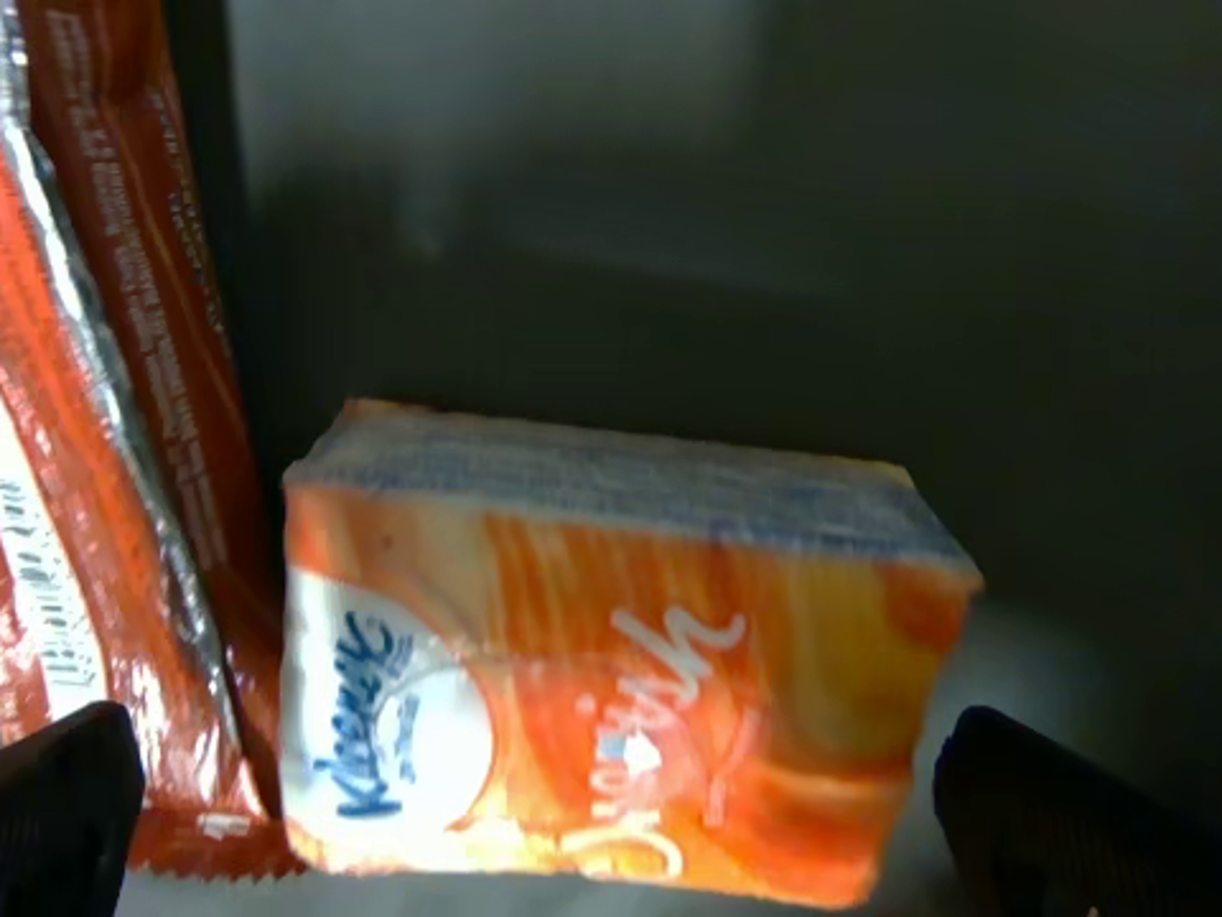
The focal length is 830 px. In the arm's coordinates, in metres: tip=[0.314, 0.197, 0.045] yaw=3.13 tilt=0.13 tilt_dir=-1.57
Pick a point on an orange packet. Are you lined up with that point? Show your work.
Orange packet: at (625, 625)
Going straight down, the gripper lands at: (523, 753)
Offset right in the image ≈ 0.011 m
Offset up in the image ≈ 0.020 m
Image right, in the arm's axes = (cos(yaw), sin(yaw)) = (cos(3.13), sin(3.13)) = (-1.000, 0.012)
Image up, in the arm's axes = (-sin(yaw), cos(yaw)) = (-0.012, -1.000)
Move = offset right * image right + offset up * image up = 0.011 * (-1.000, 0.012) + 0.020 * (-0.012, -1.000) = (-0.011, -0.020) m
New position = tip + move = (0.314, 0.197) + (-0.011, -0.020) = (0.303, 0.177) m
Length of the move = sqrt((-0.011)^2 + (-0.020)^2) = 0.023 m
Lined up (within 0.02 m)? 0.023 >= 0.02, so no
